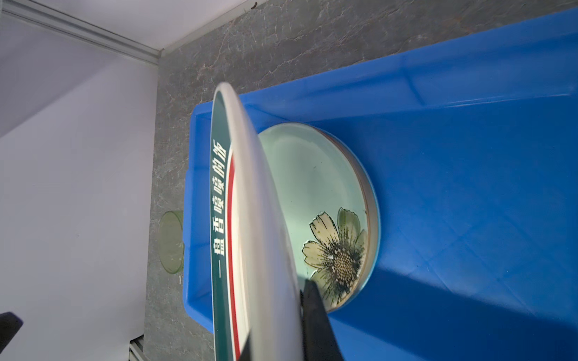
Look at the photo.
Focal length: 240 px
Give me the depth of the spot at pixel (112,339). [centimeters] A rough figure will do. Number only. 65
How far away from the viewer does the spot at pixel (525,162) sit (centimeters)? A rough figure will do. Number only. 18
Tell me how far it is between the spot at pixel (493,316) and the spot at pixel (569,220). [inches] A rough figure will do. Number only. 3
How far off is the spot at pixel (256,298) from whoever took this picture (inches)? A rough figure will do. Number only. 3
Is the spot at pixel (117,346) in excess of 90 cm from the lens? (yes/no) No.
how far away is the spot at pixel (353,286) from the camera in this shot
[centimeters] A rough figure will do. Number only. 23
